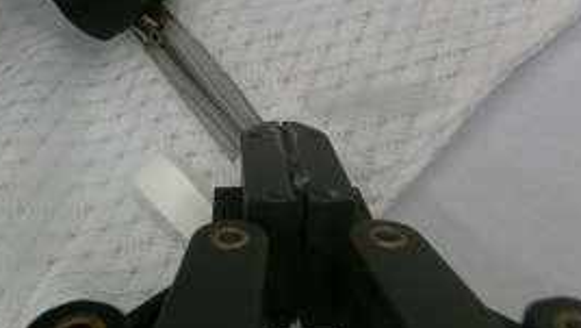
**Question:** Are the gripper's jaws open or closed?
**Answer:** Closed, or nearly so

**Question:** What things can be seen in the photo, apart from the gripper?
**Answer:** White textured fabric, a grey zip, a white ribbon-like strip and a plain pale surface

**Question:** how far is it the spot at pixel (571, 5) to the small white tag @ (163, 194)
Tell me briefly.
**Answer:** ~0.119 meters

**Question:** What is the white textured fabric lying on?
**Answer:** A plain, pale surface

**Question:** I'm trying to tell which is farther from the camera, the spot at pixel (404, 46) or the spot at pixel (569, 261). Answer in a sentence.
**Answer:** The spot at pixel (404, 46) is further.

